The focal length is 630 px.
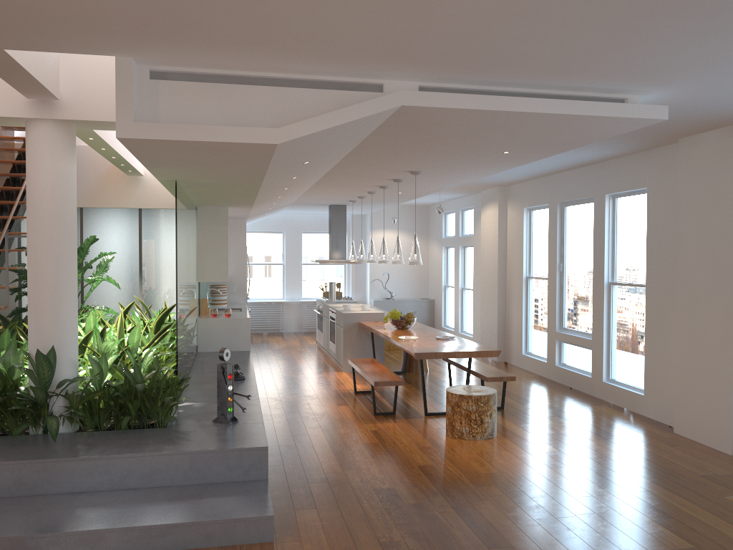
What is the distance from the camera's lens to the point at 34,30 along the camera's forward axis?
3.06m

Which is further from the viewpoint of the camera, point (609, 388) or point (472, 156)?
point (609, 388)

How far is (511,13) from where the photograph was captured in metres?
2.83

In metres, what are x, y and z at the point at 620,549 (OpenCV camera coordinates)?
(1.41, 1.53, 3.53)

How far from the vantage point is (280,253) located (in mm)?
13664

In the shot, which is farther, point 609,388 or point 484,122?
point 609,388

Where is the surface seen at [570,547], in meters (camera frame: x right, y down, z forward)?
(1.14, 1.52, 3.55)

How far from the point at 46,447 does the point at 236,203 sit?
409cm

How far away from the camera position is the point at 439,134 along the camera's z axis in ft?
15.3

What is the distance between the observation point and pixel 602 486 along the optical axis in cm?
449

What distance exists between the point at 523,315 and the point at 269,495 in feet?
20.0

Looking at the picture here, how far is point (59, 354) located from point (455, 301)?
27.7ft

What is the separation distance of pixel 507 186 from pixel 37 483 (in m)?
7.66

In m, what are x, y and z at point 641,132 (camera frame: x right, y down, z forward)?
(2.38, -1.24, 5.49)

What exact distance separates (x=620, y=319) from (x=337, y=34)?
5204 millimetres

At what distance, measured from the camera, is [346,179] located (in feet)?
24.4

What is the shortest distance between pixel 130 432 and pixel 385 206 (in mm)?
7608

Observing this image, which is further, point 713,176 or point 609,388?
point 609,388

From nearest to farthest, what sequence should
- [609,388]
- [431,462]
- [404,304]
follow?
[431,462], [609,388], [404,304]

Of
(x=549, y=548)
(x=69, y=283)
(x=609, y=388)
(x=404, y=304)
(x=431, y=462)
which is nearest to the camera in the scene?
(x=549, y=548)

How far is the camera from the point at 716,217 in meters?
5.36

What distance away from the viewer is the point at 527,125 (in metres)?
4.36

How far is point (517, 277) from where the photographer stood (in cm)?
941
